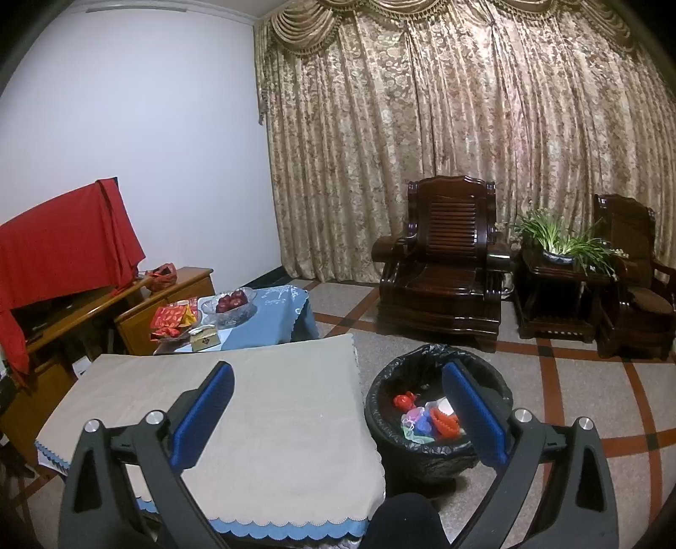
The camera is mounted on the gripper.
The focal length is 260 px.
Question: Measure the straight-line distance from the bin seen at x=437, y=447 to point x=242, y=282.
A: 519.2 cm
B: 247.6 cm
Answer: B

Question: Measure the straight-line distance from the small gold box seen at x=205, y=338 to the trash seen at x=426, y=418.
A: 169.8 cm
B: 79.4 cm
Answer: B

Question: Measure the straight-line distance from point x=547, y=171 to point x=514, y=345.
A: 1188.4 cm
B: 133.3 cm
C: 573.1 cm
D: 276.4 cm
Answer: B

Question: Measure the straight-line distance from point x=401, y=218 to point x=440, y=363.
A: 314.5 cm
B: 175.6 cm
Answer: B

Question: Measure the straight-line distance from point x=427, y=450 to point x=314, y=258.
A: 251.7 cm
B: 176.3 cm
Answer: A

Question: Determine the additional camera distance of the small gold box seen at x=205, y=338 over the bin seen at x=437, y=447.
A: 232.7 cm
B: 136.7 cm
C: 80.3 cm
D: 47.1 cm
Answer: D

